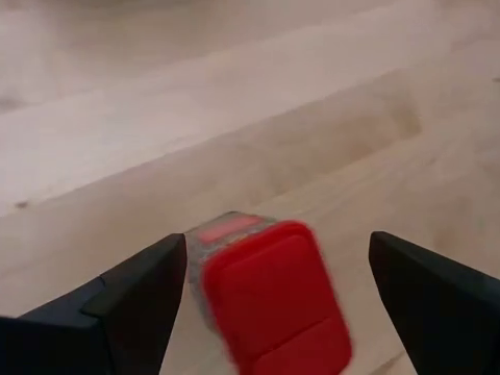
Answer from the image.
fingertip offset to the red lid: left by 0.0 inches, down by 0.8 inches and forward by 0.3 inches
